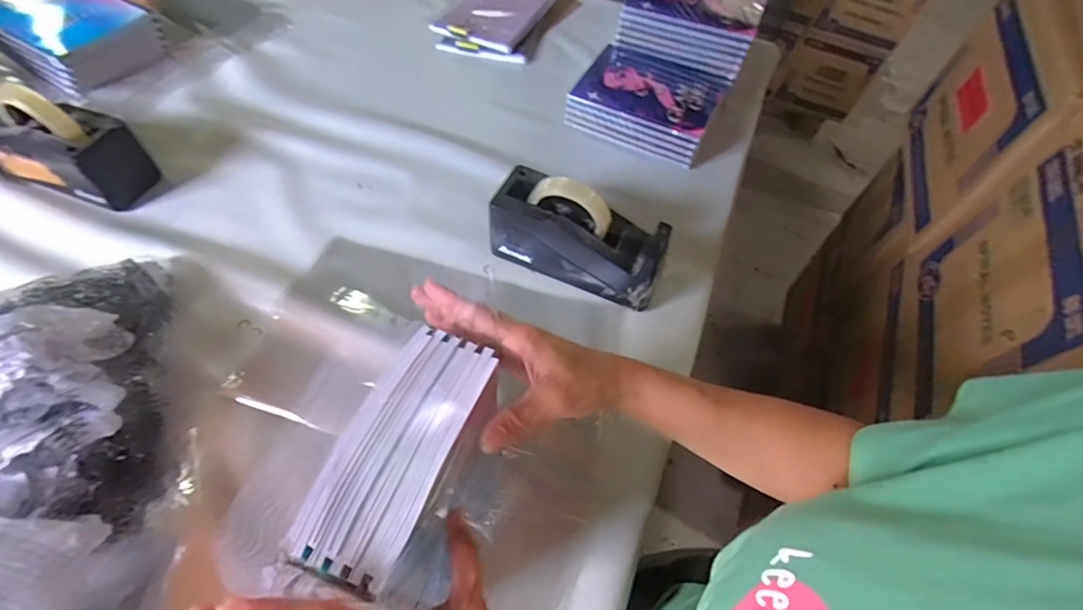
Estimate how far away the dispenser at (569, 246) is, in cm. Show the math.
Edge pixels: (489, 203), (659, 270)
Actual size: about 21.0 cm
Apparent size = sqrt((659 - 489)^2 + (270 - 203)^2) = 183 px
Focal length: about 510 px
Distance from the camera = focal length * actual size / apparent size = 510 * 21.0 / 183 = 58.5 cm
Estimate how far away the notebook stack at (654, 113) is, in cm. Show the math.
Edge pixels: (574, 85), (706, 129)
Actual size: about 21.1 cm
Apparent size = sqrt((706 - 574)^2 + (129 - 85)^2) = 139 px
Distance from the camera = focal length * actual size / apparent size = 510 * 21.1 / 139 = 77.4 cm
